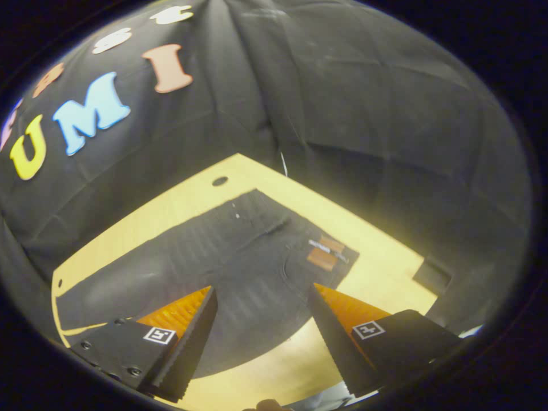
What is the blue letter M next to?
The yellow letter U and the letter I
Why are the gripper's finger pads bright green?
They aren't green; the gripper's finger pads are orange.
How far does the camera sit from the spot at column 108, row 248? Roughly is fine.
approx. 38 cm
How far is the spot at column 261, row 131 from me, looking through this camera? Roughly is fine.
approx. 80 cm
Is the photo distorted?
Yes, it has a wide fisheye look with dark, rounded edges.
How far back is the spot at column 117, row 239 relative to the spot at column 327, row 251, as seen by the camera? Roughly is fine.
approx. 13 cm
